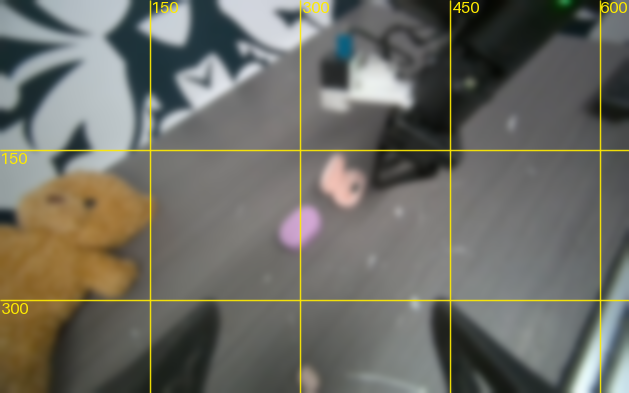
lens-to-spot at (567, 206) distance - 26.7 centimeters
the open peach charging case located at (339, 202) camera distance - 30.7 centimeters
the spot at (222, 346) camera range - 25.3 centimeters
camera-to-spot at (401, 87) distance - 20.5 centimeters
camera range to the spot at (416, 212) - 29.7 centimeters
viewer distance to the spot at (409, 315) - 23.6 centimeters
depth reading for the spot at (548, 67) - 40.3 centimeters
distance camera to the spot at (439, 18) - 14.4 centimeters
